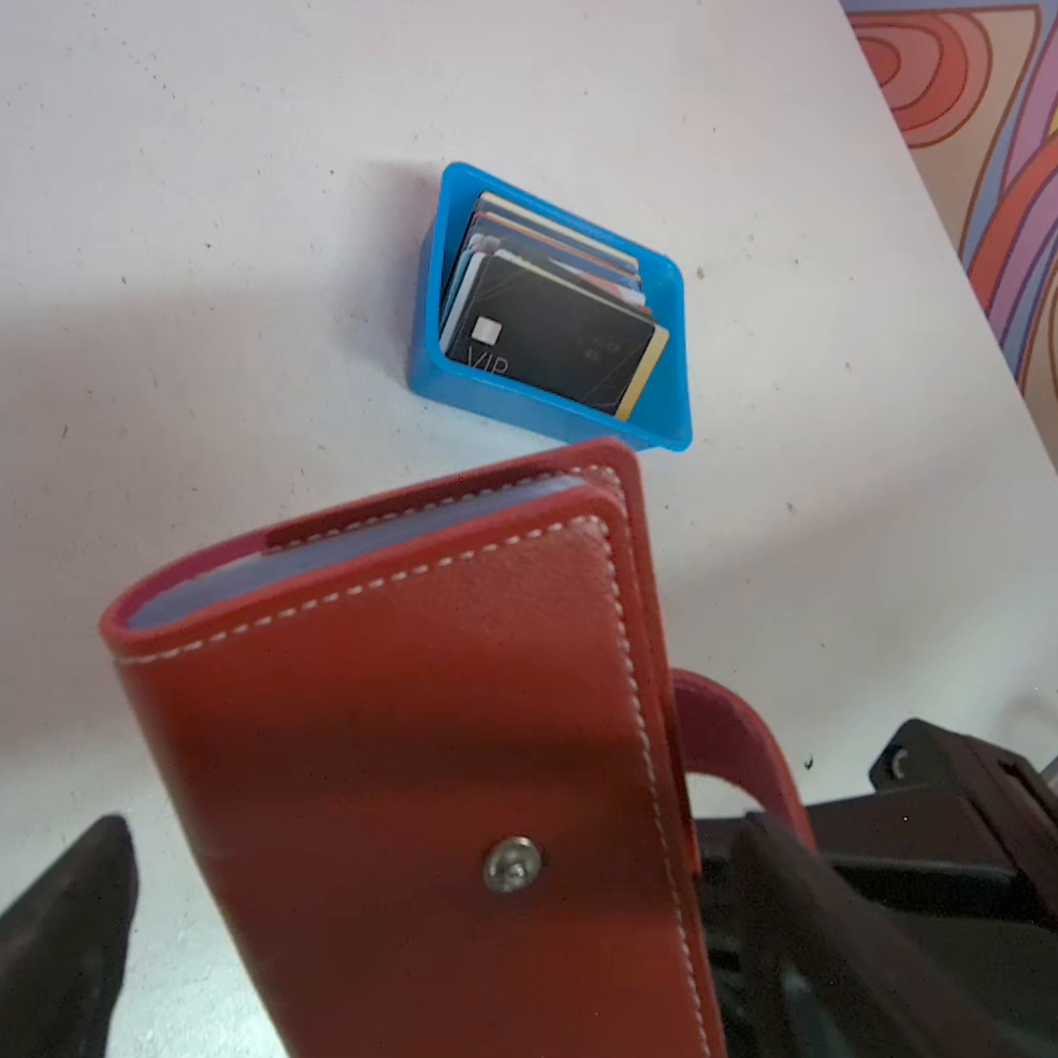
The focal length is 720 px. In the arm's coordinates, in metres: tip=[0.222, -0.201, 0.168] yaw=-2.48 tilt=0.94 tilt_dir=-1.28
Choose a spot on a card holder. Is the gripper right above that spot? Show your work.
Card holder: at (435, 710)
Where the gripper would land: (429, 868)
Gap right in the picture ≈ -0.009 m
Gap up in the picture ≈ 0.018 m
Picture right, in the arm's axes = (cos(yaw), sin(yaw)) = (cos(-2.48), sin(-2.48)) = (-0.789, -0.614)
Picture up, in the arm's axes = (-sin(yaw), cos(yaw)) = (0.614, -0.789)
Move = gap right * picture right + gap up * picture up = -0.009 * (-0.789, -0.614) + 0.018 * (0.614, -0.789) = (0.018, -0.009) m
Goal = tip + move = (0.222, -0.201) + (0.018, -0.009) = (0.240, -0.210) m
Distance to move = sqrt(0.018^2 + (-0.009)^2) = 0.02012 m
Lined up (within 0.02 m)? 0.02012 >= 0.02, so no
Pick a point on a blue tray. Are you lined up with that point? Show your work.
Blue tray: at (430, 352)
Where the gripper would land: (429, 868)
Gap right in the picture ≈ 0.060 m
Gap up in the picture ≈ 0.146 m
Picture right, in the arm's axes = (cos(yaw), sin(yaw)) = (cos(-2.48), sin(-2.48)) = (-0.789, -0.614)
Picture up, in the arm's axes = (-sin(yaw), cos(yaw)) = (0.614, -0.789)
Move = gap right * picture right + gap up * picture up = 0.060 * (-0.789, -0.614) + 0.146 * (0.614, -0.789) = (0.042, -0.152) m
Goal = tip + move = (0.222, -0.201) + (0.042, -0.152) = (0.264, -0.353) m
Distance to move = sqrt(0.042^2 + (-0.152)^2) = 0.158 m
Lined up (within 0.02 m)? 0.158 >= 0.02, so no
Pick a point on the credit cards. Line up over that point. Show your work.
Credit cards: at (548, 336)
Where the gripper would land: (429, 868)
Gap right in the picture ≈ 0.114 m
Gap up in the picture ≈ 0.166 m
Picture right, in the arm's axes = (cos(yaw), sin(yaw)) = (cos(-2.48), sin(-2.48)) = (-0.789, -0.614)
Picture up, in the arm's axes = (-sin(yaw), cos(yaw)) = (0.614, -0.789)
Move = gap right * picture right + gap up * picture up = 0.114 * (-0.789, -0.614) + 0.166 * (0.614, -0.789) = (0.012, -0.201) m
Goal = tip + move = (0.222, -0.201) + (0.012, -0.201) = (0.234, -0.402) m
Distance to move = sqrt(0.012^2 + (-0.201)^2) = 0.201 m
Already lined up (within 0.02 m)? 0.201 >= 0.02, so no
